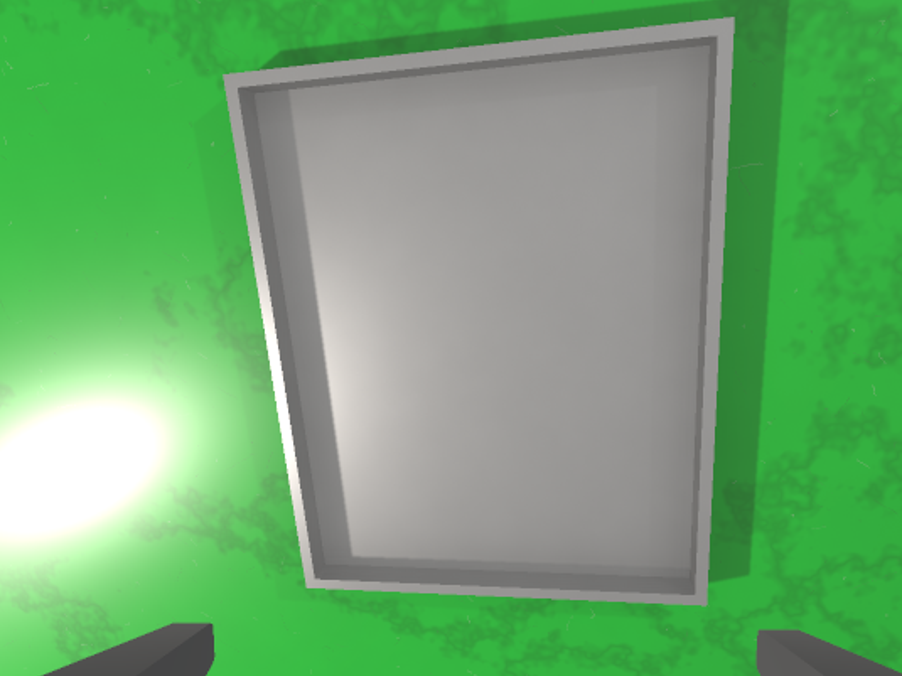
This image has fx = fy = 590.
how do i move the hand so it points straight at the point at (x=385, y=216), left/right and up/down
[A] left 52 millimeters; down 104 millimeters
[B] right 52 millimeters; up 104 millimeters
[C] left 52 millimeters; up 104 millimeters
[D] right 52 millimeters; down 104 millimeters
[C]
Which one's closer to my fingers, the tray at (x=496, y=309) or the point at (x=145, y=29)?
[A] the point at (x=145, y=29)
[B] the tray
[B]
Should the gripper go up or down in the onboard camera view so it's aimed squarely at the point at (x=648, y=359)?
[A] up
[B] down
[A]
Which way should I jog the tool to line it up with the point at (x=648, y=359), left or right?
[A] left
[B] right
[B]
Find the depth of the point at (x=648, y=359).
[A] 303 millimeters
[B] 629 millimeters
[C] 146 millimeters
[A]
